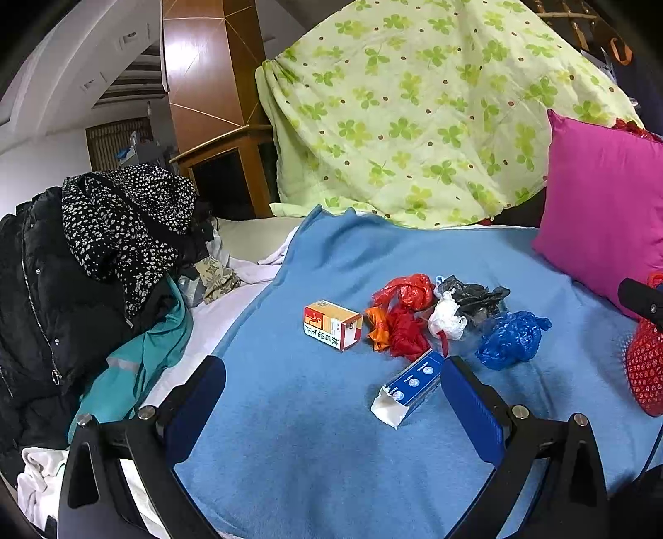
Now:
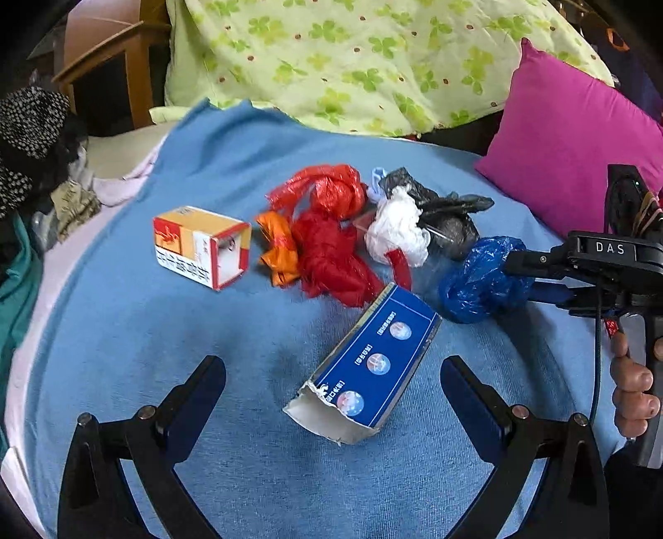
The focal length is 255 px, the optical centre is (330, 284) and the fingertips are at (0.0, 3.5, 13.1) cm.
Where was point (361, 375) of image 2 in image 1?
[405, 386]
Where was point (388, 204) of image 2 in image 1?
[439, 303]
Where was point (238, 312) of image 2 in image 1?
[352, 362]
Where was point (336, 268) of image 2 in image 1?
[407, 341]
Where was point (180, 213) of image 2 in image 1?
[320, 305]
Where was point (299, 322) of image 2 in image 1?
[386, 370]
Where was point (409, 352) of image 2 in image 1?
[430, 379]
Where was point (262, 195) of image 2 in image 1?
[369, 295]
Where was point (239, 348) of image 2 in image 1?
[351, 380]
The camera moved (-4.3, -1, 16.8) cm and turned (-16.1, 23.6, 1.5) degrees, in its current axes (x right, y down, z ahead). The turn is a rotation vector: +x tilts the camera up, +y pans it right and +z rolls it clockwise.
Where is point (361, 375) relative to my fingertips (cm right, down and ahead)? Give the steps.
In image 1: (405, 386)
Lens distortion: too large to triangulate
Depth ≈ 11.2 cm
Right of the camera ≈ 1.4 cm
Down from the camera ≈ 4.2 cm
From the fingertips = (right, down, depth) - fingertips = (1.4, 4.2, 11.2) - (0.0, 3.5, 13.1) = (1.4, 0.7, -1.9) cm
Between the fingers? yes
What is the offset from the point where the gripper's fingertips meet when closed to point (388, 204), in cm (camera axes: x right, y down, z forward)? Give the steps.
In image 1: (439, 303)
Lens distortion: too large to triangulate
Depth ≈ 20.3 cm
Right of the camera ≈ 4.8 cm
Down from the camera ≈ -6.8 cm
From the fingertips = (right, down, depth) - fingertips = (4.8, -6.8, 20.3) - (0.0, 3.5, 13.1) = (4.8, -10.3, 7.2) cm
Between the fingers? no
